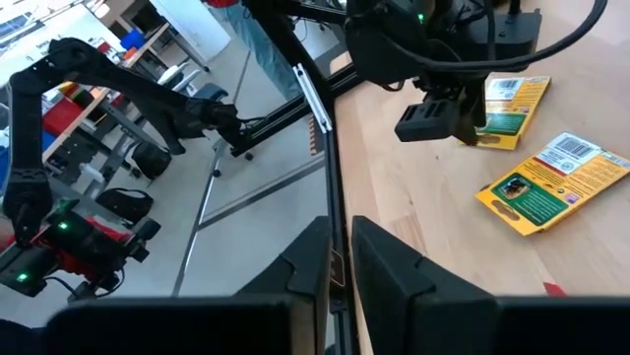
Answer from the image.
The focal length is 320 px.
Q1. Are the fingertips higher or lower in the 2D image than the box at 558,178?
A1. Lower.

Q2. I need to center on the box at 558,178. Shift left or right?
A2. Right.

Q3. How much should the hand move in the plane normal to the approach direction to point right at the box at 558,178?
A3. Right: 226mm / down: 56mm.

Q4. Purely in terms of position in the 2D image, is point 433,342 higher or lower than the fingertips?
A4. Lower.

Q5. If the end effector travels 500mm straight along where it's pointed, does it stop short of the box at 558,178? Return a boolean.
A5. False

